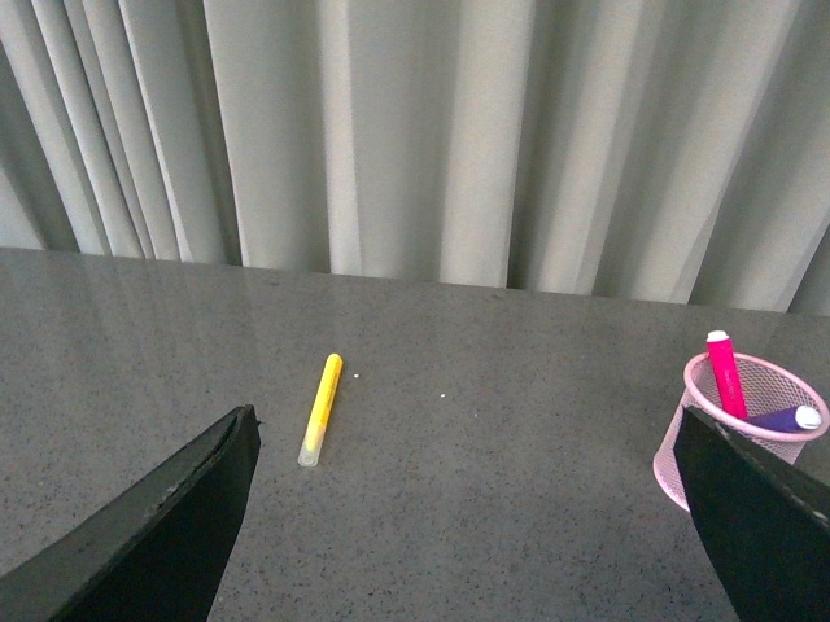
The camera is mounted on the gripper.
Operator: How far forward of the tool tip is the purple pen at pixel (796, 417), along the tool axis?
Robot: The purple pen at pixel (796, 417): 17.8 centimetres.
Operator: hmm, the purple pen at pixel (796, 417)... left of my hand or right?
Robot: Going by the photo, right.
